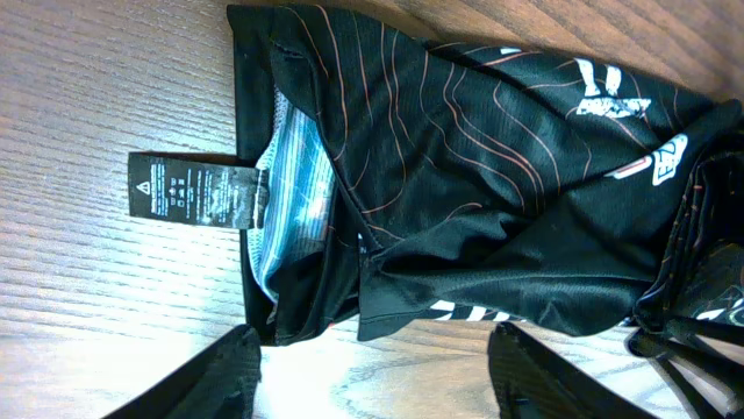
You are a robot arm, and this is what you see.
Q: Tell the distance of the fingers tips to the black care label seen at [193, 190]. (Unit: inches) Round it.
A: Looks like 5 in.
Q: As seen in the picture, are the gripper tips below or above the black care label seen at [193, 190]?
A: In the picture, the gripper tips are below the black care label seen at [193, 190].
